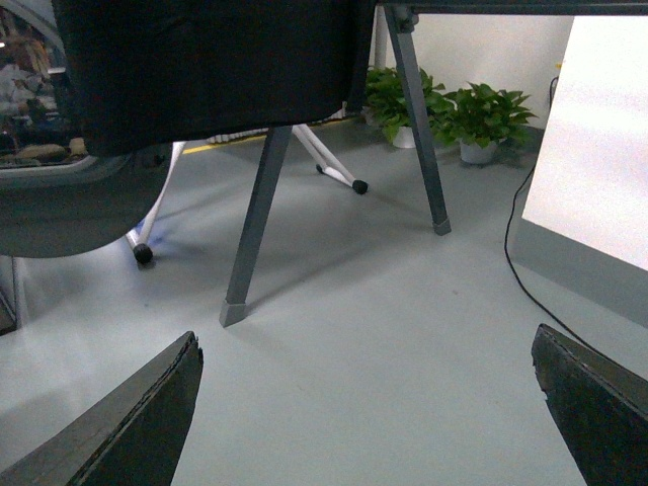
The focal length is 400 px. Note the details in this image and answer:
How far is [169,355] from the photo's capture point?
8.6 cm

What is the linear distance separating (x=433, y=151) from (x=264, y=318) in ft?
1.940

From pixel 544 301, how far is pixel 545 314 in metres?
0.055

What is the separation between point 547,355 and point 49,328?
1.113 metres

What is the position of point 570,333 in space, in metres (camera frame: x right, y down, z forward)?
(0.548, 0.191, 0.889)

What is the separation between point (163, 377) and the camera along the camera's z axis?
0.082 metres

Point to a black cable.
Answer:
(507,257)

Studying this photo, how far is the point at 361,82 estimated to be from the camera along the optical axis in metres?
0.676

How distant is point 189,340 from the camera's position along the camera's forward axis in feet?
0.308

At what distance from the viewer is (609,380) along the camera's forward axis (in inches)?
3.03

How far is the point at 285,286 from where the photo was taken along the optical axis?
1.052 m

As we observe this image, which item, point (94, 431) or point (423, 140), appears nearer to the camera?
point (94, 431)

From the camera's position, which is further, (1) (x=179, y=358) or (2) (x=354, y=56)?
(2) (x=354, y=56)

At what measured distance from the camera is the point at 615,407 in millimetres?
74

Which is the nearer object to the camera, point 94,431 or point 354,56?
point 94,431

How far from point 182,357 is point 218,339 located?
848mm

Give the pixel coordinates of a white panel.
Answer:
[597,142]

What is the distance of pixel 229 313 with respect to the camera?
92.1 cm

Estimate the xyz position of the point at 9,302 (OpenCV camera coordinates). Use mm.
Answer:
(-803, 138, 1018)

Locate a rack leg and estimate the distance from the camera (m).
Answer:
[254,228], 0.794 m
